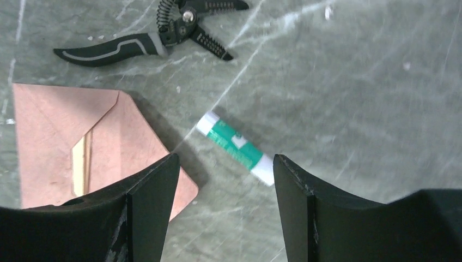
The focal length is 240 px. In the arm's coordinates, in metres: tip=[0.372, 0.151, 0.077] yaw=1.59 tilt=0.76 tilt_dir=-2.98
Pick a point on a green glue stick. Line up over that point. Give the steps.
Green glue stick: at (212, 126)
Where the gripper would land: (236, 145)
Error right in the picture ≈ -0.020 m
Error up in the picture ≈ 0.015 m
Picture right, in the arm's axes = (cos(yaw), sin(yaw)) = (cos(1.59), sin(1.59)) = (-0.019, 1.000)
Picture up, in the arm's axes = (-sin(yaw), cos(yaw)) = (-1.000, -0.019)
Move = error right × picture right + error up × picture up = -0.020 × (-0.019, 1.000) + 0.015 × (-1.000, -0.019) = (-0.015, -0.020) m
Goal = tip + move = (0.372, 0.151) + (-0.015, -0.020) = (0.357, 0.131) m
Length of the move = √((-0.015)² + (-0.020)²) = 0.025 m
Already lined up (within 0.02 m)? 0.025 ≥ 0.02, so no
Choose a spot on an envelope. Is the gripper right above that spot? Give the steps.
Envelope: at (61, 112)
Where the gripper would land: (236, 145)
Error right in the picture ≈ -0.171 m
Error up in the picture ≈ 0.025 m
Picture right, in the arm's axes = (cos(yaw), sin(yaw)) = (cos(1.59), sin(1.59)) = (-0.019, 1.000)
Picture up, in the arm's axes = (-sin(yaw), cos(yaw)) = (-1.000, -0.019)
Move = error right × picture right + error up × picture up = -0.171 × (-0.019, 1.000) + 0.025 × (-1.000, -0.019) = (-0.022, -0.171) m
Goal = tip + move = (0.372, 0.151) + (-0.022, -0.171) = (0.350, -0.020) m
Length of the move = √((-0.022)² + (-0.171)²) = 0.172 m
Lined up (within 0.02 m)? 0.172 ≥ 0.02, so no
